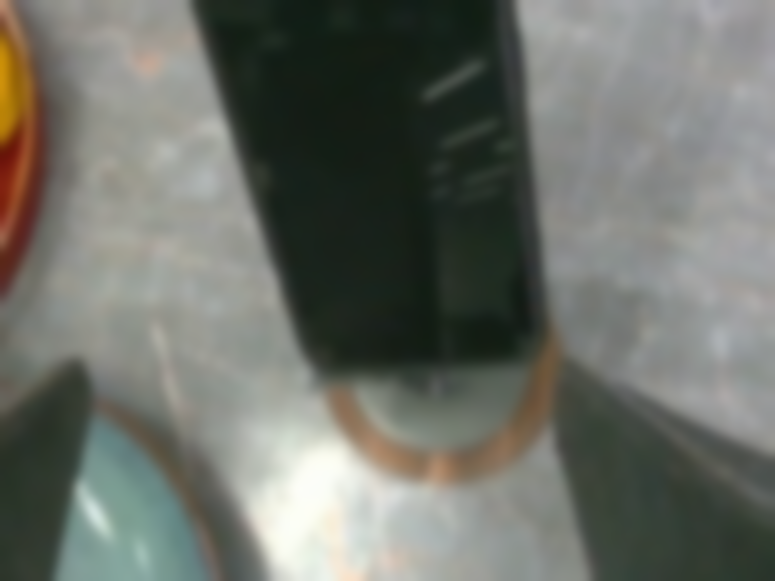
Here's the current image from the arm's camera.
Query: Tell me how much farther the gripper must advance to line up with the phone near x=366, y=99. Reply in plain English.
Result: Roughly 8.2 cm.
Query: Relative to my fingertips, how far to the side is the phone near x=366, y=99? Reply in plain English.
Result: About 1.1 cm right.
